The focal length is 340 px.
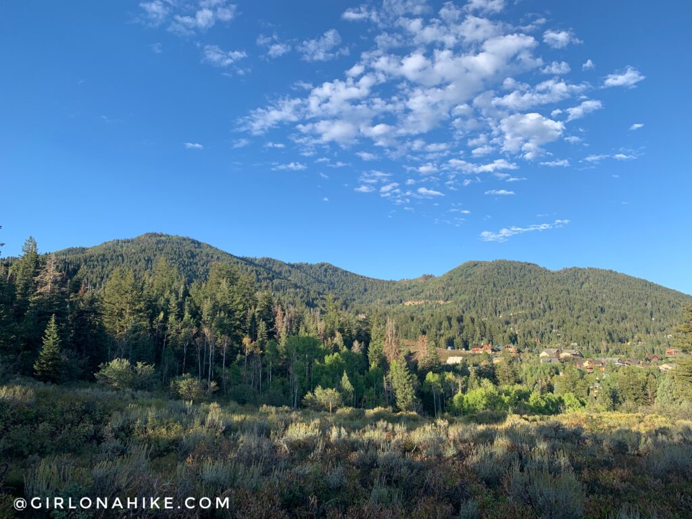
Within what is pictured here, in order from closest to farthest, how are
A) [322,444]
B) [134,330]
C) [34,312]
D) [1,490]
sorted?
[1,490] → [322,444] → [34,312] → [134,330]

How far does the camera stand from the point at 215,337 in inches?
2368

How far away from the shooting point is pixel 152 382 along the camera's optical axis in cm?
3750

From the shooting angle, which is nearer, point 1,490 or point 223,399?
point 1,490

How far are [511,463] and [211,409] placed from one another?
12597mm

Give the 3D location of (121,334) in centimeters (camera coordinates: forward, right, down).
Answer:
(4941, -3215, 1081)

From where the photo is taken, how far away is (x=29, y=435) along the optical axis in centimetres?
772

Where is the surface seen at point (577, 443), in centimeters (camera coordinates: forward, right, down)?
(1061, 713, 567)

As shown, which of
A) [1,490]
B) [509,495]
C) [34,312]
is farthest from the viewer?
[34,312]

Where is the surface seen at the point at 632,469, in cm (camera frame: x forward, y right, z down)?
(751, 626, 458)

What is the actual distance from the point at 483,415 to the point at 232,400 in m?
29.3

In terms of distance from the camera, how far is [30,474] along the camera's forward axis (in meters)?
4.88

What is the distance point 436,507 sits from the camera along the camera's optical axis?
5.27 meters

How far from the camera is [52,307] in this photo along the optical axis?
4128 cm

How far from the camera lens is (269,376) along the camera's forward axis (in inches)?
2499

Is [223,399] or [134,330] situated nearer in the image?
[223,399]

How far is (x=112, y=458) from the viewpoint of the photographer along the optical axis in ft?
23.2

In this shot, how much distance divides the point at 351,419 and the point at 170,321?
5009 cm

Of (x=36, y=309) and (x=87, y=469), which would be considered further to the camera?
(x=36, y=309)

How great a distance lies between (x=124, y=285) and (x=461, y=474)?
61620 mm

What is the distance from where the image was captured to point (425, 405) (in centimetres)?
6956

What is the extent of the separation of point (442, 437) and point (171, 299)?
210 ft

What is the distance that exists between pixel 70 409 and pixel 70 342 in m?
43.1
